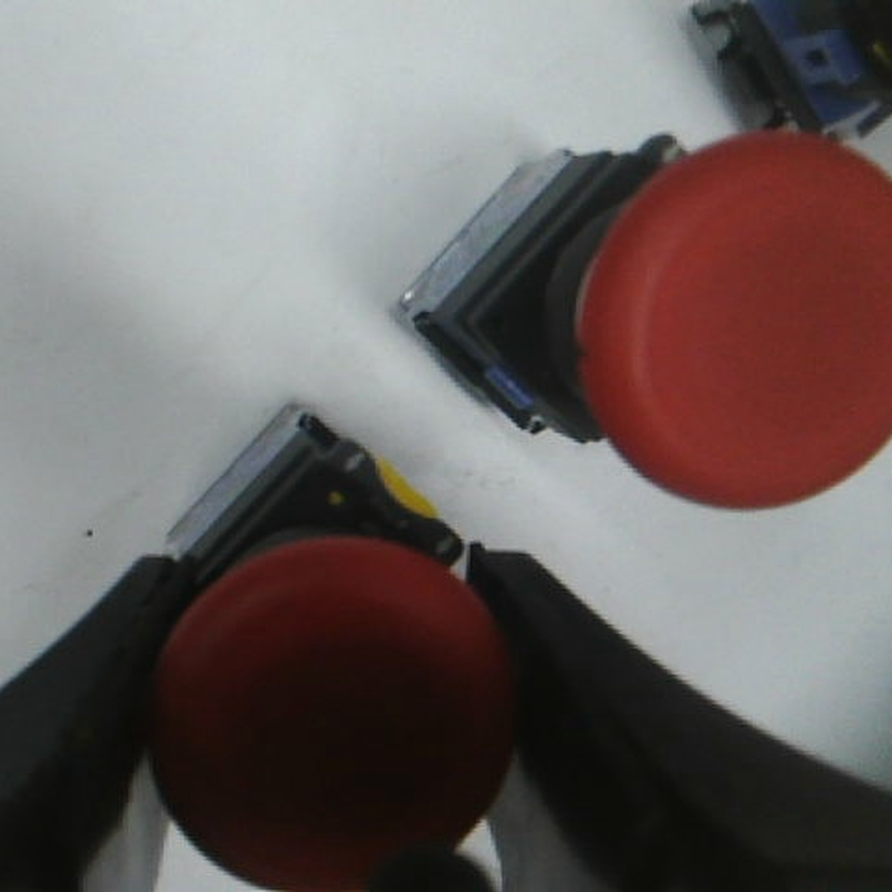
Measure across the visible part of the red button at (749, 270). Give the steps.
Actual span: about 3.8 cm
Endpoints: (749, 134), (749, 506)
Apparent span = 506 - 134 = 372 px
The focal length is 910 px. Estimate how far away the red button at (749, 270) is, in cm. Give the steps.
Depth = focal length * actual span / apparent span = 910 * 3.8 / 372 = 9.3 cm
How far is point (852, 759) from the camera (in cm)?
19.4
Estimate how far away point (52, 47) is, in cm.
14.6
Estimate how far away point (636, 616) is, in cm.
18.1
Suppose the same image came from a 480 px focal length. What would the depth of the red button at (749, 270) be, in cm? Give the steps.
Depth = focal length * actual span / apparent span = 480 * 3.8 / 372 = 4.9 cm
